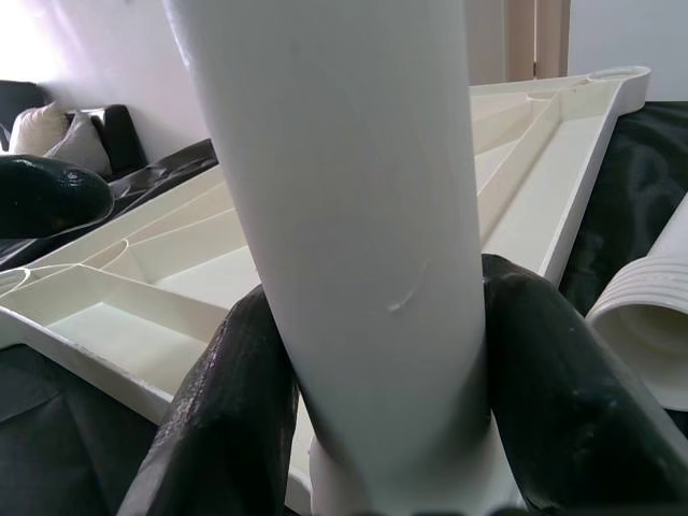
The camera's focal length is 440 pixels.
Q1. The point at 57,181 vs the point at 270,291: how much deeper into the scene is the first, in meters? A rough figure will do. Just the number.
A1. 0.08

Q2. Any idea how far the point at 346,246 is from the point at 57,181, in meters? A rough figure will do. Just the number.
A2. 0.13

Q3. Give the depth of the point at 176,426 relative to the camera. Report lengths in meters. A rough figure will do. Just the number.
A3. 0.06

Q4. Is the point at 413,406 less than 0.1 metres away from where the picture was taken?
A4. yes

